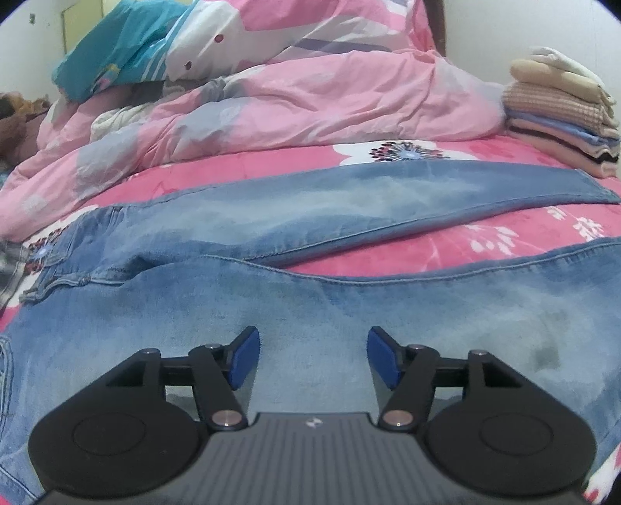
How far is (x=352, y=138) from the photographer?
1.552 feet

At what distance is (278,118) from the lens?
0.48 meters

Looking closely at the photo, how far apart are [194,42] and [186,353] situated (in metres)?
0.65

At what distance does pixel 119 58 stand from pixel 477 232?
2.590ft

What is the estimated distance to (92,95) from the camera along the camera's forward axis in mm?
486

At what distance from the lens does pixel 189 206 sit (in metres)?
0.31

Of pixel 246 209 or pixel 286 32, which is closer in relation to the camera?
pixel 246 209

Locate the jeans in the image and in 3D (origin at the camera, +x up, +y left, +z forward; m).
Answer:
(311,280), at (-0.009, 0.001, 0.191)

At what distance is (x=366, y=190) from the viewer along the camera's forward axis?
0.32m

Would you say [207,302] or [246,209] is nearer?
[207,302]

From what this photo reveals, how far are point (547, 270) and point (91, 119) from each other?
2.926 feet

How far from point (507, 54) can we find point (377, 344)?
1912 mm

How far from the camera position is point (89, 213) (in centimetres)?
30.6

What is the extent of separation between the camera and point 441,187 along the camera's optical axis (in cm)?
31.1

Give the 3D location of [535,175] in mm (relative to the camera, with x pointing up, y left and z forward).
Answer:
(141, -349, 340)

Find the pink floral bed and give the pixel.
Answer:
(505, 241)

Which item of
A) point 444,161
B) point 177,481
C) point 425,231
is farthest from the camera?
point 444,161

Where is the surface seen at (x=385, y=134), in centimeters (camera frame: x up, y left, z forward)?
(23.8, -13.2, 47.9)

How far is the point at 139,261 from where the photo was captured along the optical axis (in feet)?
0.63
